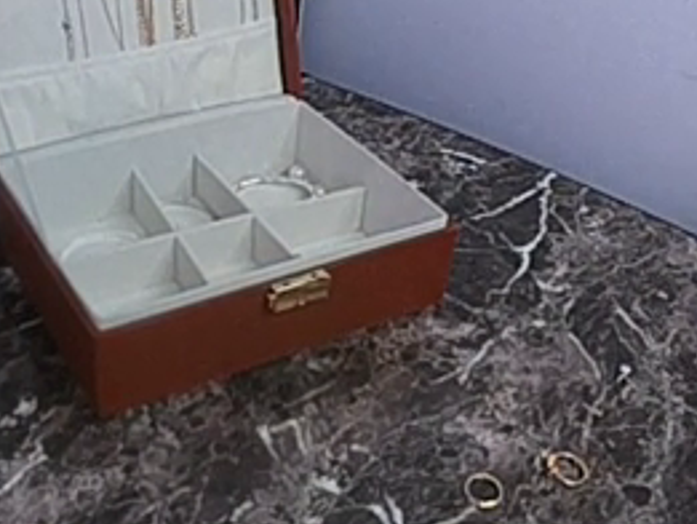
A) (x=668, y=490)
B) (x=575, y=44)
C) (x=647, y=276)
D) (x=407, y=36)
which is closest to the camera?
(x=668, y=490)

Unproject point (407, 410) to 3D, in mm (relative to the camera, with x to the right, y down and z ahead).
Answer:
(33, 80, 498)

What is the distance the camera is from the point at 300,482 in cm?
44.5

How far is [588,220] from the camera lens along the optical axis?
687 millimetres

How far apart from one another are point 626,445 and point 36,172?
39.2 centimetres

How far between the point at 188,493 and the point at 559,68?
520 millimetres

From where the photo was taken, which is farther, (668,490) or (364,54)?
(364,54)

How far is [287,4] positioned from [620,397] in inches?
13.67

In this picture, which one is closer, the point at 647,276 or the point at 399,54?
the point at 647,276

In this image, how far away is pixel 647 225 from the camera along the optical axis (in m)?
0.698

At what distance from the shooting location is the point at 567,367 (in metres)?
0.546

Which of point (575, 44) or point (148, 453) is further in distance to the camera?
point (575, 44)

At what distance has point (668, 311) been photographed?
0.610 metres

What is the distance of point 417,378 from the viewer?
0.519m

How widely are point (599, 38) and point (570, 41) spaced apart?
0.090 feet

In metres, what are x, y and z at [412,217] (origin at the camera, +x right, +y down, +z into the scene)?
(0.039, -0.027, 0.564)

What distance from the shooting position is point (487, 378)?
20.77 inches

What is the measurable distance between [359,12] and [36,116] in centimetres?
40.3

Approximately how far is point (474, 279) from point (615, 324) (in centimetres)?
9.9

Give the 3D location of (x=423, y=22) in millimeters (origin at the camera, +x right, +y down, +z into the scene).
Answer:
(73, -220, 834)

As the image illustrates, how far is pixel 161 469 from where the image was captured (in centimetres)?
43.9

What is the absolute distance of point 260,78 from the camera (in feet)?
2.117

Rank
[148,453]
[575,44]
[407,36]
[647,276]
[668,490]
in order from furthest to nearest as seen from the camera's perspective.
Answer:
[407,36], [575,44], [647,276], [668,490], [148,453]
